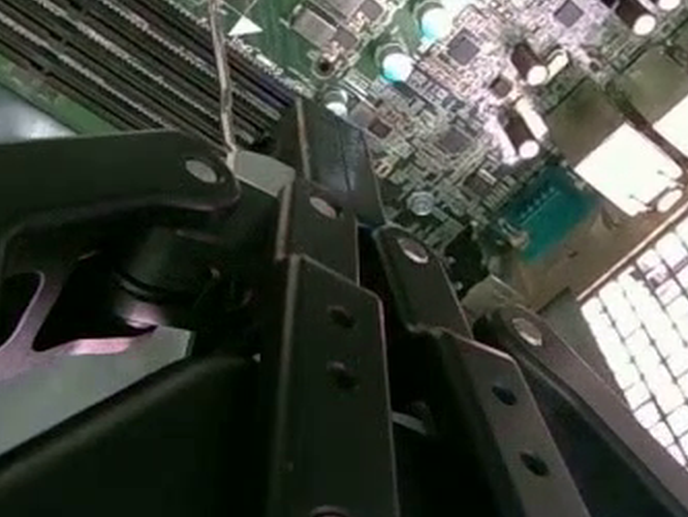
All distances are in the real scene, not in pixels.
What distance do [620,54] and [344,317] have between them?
160 mm

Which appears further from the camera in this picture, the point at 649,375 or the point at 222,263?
the point at 649,375

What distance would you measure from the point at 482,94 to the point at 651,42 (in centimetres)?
4.6

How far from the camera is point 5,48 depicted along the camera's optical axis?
205 mm

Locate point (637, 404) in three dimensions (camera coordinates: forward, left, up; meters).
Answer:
(0.195, -0.066, -0.033)

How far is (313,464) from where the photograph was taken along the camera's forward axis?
7.3 centimetres

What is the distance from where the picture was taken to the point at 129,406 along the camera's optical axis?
7.8cm

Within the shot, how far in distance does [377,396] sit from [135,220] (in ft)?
0.127

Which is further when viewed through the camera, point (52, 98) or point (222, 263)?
point (52, 98)

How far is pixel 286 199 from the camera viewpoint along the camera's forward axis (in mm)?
119

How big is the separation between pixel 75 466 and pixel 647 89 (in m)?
0.188

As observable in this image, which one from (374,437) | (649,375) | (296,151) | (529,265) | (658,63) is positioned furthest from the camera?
(529,265)

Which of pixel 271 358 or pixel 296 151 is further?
pixel 296 151

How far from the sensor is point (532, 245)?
248mm

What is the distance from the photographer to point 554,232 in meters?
0.243

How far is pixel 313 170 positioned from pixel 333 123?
2.3cm

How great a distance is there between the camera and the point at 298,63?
0.217 meters

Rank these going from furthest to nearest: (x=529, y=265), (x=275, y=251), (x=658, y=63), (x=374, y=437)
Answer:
(x=529, y=265)
(x=658, y=63)
(x=275, y=251)
(x=374, y=437)

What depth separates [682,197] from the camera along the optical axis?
0.213 m

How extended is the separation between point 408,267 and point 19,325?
56mm

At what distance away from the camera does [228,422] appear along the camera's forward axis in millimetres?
83

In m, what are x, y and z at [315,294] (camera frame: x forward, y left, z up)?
(0.096, 0.004, -0.004)

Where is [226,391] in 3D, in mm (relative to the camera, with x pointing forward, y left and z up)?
(86, 12, -14)
